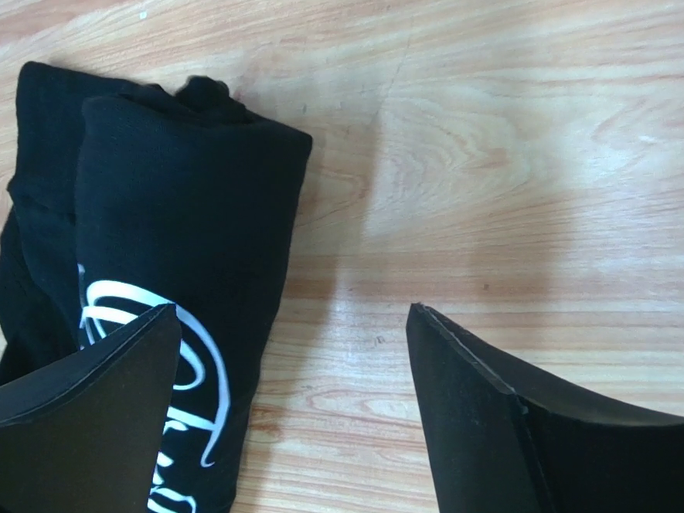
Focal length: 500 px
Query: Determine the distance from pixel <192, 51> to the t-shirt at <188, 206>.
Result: 3.5 in
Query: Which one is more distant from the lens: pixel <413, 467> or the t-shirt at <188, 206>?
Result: pixel <413, 467>
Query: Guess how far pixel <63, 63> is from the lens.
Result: 9.2 in
